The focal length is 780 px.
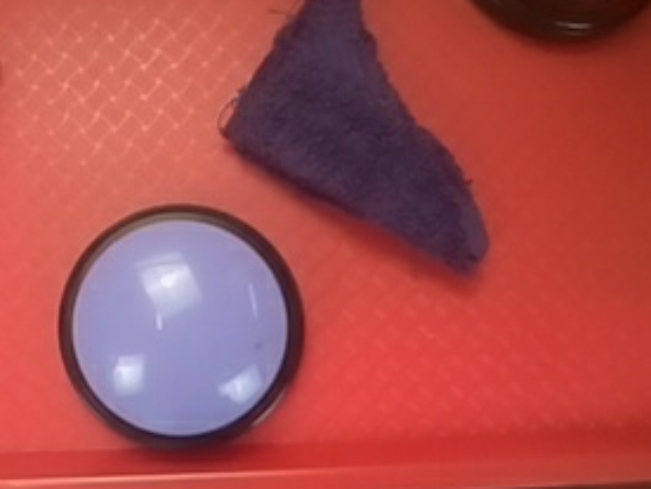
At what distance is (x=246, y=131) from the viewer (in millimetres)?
292

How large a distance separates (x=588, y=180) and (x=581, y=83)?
39mm

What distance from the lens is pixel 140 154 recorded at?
0.966ft

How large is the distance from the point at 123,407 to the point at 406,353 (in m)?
0.108

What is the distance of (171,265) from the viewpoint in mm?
258

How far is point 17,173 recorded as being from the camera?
0.287 metres

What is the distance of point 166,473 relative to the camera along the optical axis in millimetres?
270

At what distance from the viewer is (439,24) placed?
0.319 meters

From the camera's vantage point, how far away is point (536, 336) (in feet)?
0.997

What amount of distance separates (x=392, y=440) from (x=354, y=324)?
0.045 meters

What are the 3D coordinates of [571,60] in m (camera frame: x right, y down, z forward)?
(0.097, -0.072, 0.324)

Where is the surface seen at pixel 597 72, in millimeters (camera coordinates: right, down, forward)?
(107, -68, 325)

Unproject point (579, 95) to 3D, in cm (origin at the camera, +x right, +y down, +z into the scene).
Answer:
(9.9, -5.8, 32.2)

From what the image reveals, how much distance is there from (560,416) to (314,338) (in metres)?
0.098

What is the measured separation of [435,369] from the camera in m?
0.296

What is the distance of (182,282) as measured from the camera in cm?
25.8

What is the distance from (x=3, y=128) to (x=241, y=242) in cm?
10.5

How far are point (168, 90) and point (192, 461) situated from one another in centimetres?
14.0
